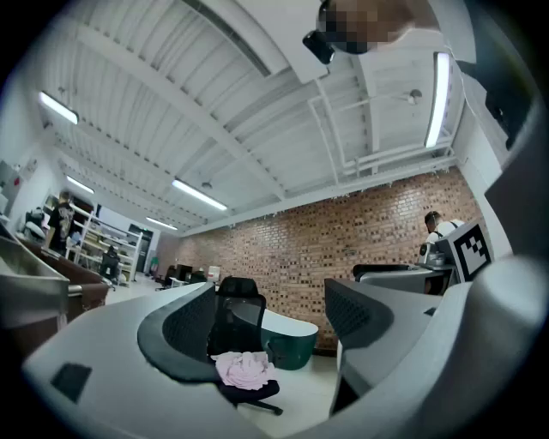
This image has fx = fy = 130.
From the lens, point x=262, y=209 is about 3.01 m away.
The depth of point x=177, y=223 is 4.79 m.
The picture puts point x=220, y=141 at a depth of 1.52 m.
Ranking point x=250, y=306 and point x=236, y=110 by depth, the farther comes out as point x=236, y=110.
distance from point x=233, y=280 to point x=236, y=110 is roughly 1.93 m
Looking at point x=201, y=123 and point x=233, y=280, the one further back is point x=201, y=123.
